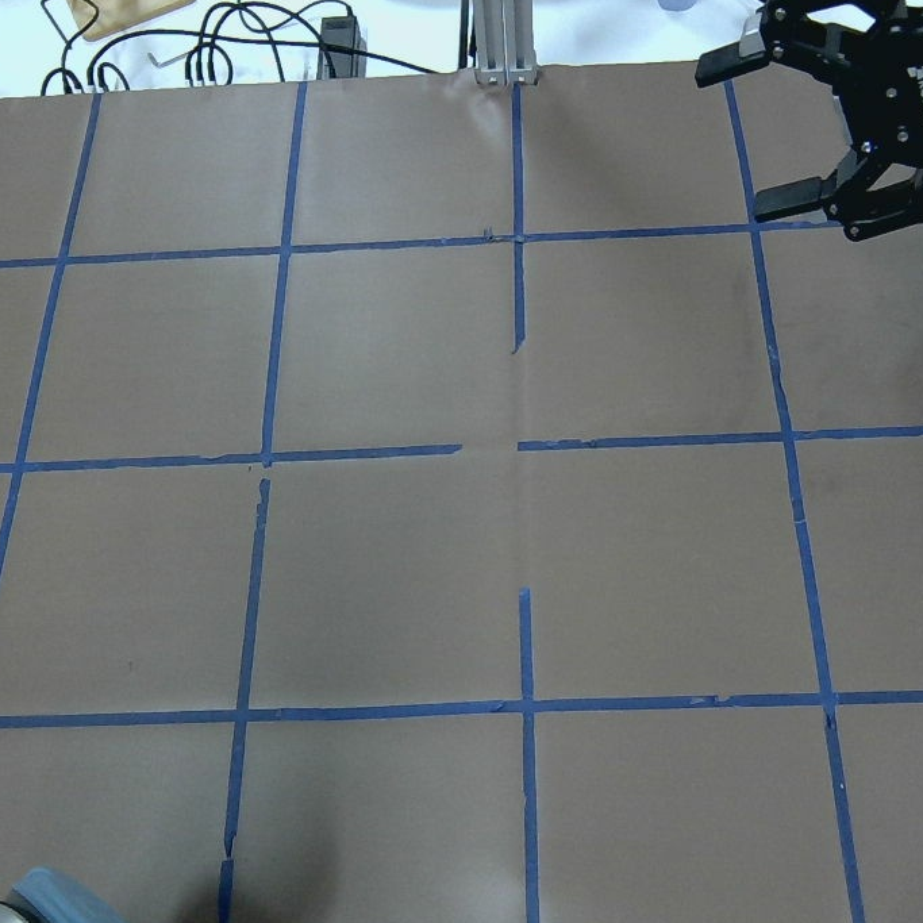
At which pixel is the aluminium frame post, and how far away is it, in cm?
(503, 6), 97.1 cm
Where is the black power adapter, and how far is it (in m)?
(342, 52), 1.181 m
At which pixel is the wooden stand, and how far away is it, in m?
(100, 6), 1.253 m
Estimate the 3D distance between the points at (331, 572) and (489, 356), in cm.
26.0
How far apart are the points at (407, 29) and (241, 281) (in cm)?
46.6
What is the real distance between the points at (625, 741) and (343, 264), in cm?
55.1
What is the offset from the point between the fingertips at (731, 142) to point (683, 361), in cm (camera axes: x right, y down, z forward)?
4.9, 7.8, 39.3
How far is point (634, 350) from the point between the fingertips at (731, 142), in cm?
40.6
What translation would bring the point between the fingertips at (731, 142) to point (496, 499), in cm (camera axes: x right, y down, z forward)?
-13.1, 20.9, 34.7
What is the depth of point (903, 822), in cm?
73.4
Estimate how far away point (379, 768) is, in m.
0.771
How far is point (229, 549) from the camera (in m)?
0.860
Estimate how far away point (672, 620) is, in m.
0.805
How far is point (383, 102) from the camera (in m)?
1.075
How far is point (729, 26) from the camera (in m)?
1.196
